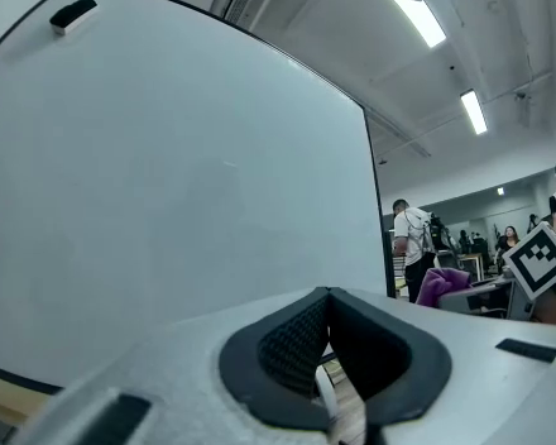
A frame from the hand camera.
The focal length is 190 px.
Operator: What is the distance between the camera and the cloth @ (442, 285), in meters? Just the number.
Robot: 0.20
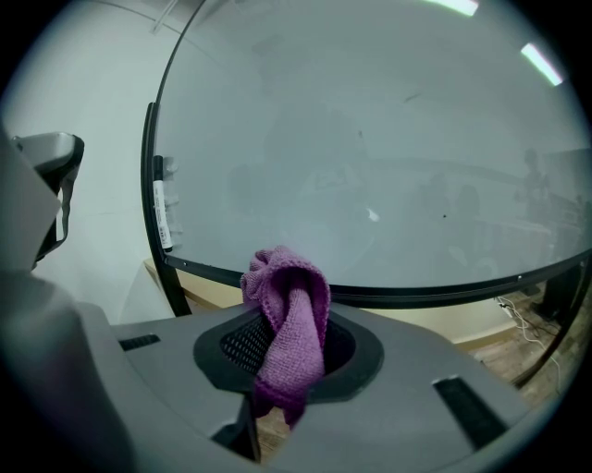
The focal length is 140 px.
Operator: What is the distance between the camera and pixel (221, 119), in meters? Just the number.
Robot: 0.10
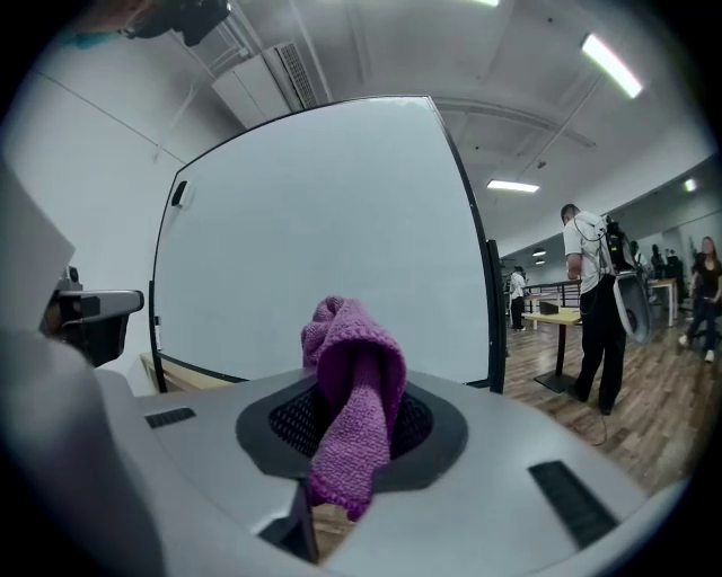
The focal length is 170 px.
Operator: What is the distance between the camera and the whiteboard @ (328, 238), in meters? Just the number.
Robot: 0.36
